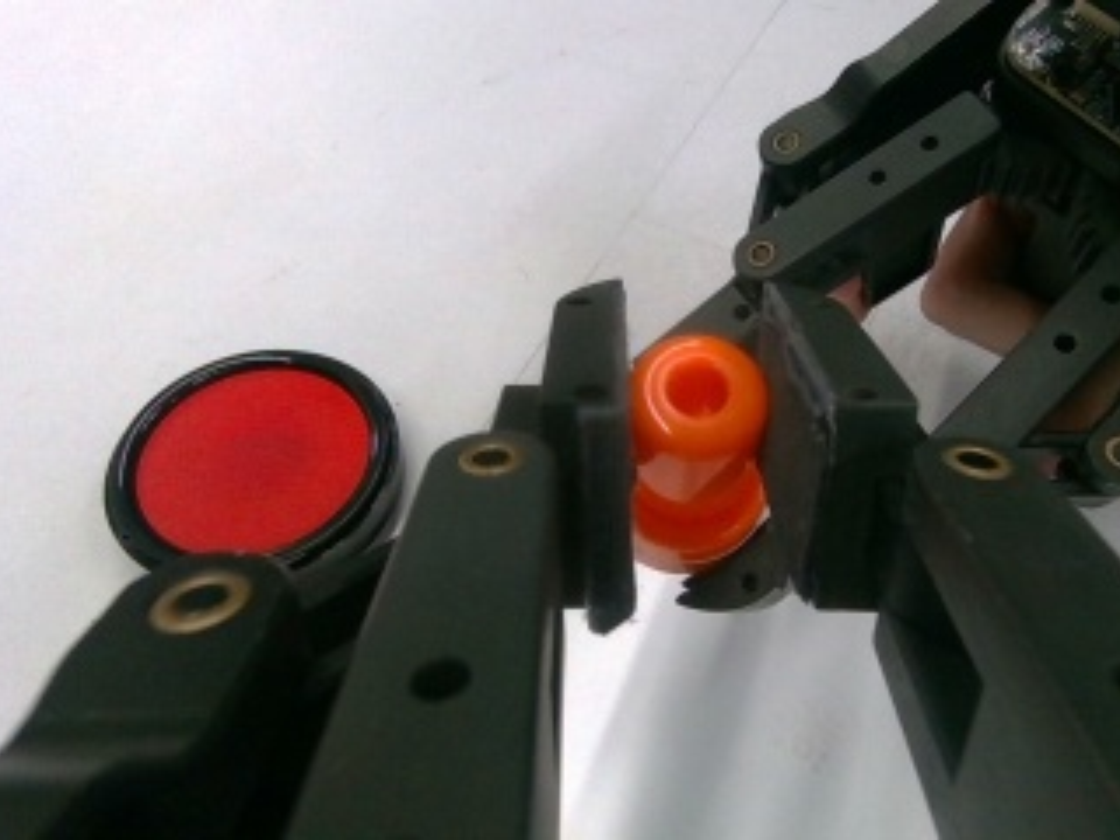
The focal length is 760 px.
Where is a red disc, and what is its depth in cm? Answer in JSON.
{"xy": [250, 463], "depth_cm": 18.8}
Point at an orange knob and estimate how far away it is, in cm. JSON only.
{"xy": [698, 404], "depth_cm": 10.4}
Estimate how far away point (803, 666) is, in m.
0.185
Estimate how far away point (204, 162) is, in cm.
26.7
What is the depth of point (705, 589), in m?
0.117
